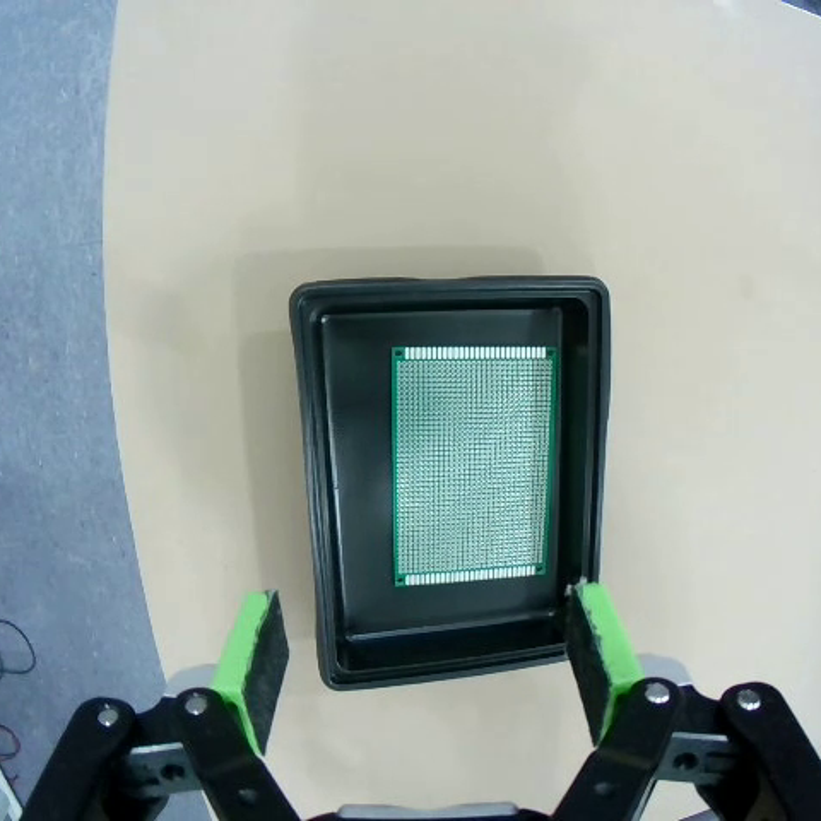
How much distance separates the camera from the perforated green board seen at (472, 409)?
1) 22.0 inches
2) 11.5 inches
2) 11.5 inches
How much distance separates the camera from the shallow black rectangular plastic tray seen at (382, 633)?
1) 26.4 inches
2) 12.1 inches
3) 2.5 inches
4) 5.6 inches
2) 12.1 inches
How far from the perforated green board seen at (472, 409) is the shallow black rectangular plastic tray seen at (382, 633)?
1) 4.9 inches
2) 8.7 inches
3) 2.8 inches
1) 4.9 inches
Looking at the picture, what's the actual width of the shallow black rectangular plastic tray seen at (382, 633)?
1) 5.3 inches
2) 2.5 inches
1) 5.3 inches
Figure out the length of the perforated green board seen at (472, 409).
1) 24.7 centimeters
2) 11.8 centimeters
2) 11.8 centimeters
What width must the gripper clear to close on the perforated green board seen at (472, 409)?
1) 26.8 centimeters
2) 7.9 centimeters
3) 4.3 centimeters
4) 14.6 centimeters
2) 7.9 centimeters
